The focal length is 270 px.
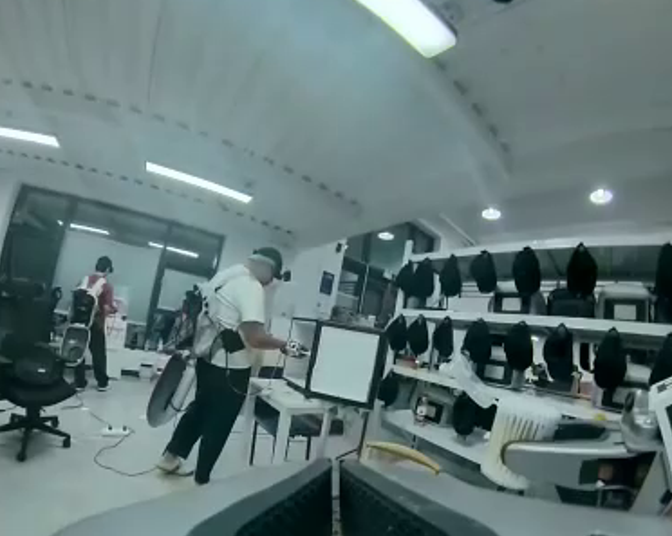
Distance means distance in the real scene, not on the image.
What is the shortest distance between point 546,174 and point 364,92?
1.66m

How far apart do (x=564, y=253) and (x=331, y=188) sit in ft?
8.24

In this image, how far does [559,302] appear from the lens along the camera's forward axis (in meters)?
1.33

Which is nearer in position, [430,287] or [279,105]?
[430,287]

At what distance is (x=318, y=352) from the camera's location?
146.4 cm

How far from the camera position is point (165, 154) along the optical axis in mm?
2883

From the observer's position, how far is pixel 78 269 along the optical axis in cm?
317.7

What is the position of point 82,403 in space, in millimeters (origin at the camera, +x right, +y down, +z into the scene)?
(-2560, 1207, 1881)

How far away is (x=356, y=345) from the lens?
1440mm

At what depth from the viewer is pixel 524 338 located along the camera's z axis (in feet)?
3.86

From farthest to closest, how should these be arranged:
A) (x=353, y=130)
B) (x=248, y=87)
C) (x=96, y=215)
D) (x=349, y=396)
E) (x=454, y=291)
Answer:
(x=96, y=215)
(x=353, y=130)
(x=248, y=87)
(x=454, y=291)
(x=349, y=396)

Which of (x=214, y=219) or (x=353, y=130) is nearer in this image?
(x=353, y=130)

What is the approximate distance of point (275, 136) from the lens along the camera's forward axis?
99.12 inches

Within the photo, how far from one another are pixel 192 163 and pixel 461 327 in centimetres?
332.7

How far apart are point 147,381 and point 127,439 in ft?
5.88

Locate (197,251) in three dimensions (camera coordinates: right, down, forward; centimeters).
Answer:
(-227.3, -33.5, 429.6)

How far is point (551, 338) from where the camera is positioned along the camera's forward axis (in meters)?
1.08

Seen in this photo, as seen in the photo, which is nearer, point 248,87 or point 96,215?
point 248,87

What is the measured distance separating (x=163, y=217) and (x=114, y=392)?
2.70 m

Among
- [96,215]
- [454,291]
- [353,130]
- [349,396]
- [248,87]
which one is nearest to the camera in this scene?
[349,396]

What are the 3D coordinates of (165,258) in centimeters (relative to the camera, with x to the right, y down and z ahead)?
(-269.4, -23.8, 397.1)

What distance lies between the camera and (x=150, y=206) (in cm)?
378.9

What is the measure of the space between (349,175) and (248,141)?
1082 mm
